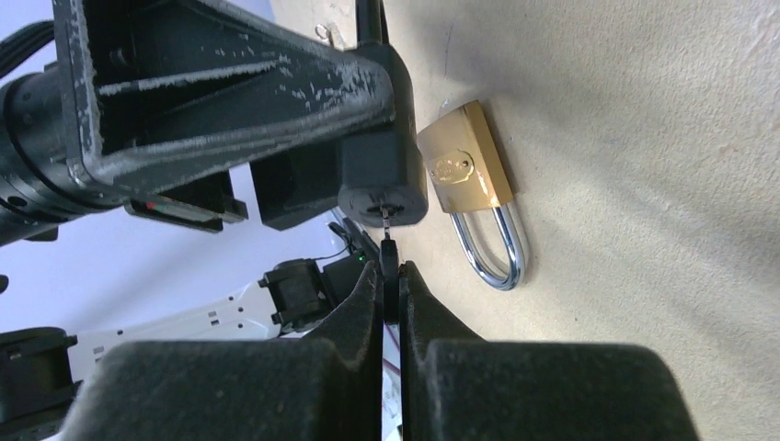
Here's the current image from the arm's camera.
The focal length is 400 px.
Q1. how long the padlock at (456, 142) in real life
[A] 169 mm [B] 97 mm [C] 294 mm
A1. B

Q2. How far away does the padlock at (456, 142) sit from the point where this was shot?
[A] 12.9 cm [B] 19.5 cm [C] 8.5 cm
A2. B

